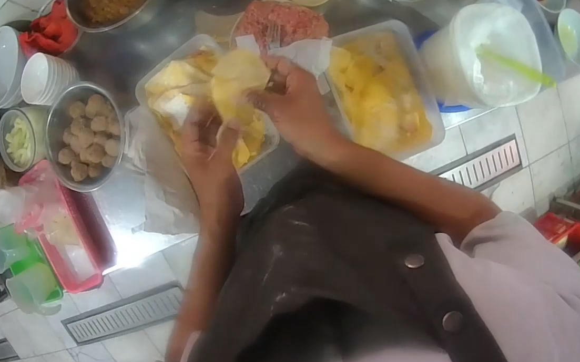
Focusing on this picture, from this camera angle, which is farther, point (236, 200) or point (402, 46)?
point (402, 46)

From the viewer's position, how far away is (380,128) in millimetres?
555

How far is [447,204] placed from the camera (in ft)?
1.145

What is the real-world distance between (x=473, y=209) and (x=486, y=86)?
0.648ft

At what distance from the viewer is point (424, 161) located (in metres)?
1.506

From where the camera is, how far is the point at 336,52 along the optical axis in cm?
52.5

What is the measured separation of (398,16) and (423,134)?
0.811ft

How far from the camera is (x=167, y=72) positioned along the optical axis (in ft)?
1.692

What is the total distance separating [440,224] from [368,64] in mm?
333

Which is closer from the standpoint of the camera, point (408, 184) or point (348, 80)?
point (408, 184)

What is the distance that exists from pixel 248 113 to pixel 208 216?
0.455ft

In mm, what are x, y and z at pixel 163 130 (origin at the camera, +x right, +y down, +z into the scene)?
(-225, -88, 535)

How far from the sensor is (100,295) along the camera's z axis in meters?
1.750

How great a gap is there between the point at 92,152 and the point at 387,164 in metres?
0.501

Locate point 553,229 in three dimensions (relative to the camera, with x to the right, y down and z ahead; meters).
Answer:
(1.421, 0.268, 1.315)

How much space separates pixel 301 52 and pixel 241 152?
0.198 meters

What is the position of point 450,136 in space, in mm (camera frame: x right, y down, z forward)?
(831, -237, 1524)

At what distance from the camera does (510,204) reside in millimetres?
1591

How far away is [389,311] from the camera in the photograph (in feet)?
0.586

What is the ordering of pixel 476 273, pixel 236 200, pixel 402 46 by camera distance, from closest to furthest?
pixel 476 273
pixel 236 200
pixel 402 46

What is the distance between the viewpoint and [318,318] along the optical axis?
0.222 metres

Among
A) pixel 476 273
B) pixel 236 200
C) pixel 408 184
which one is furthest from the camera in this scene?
pixel 236 200

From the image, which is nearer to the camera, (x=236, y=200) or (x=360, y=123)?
(x=236, y=200)
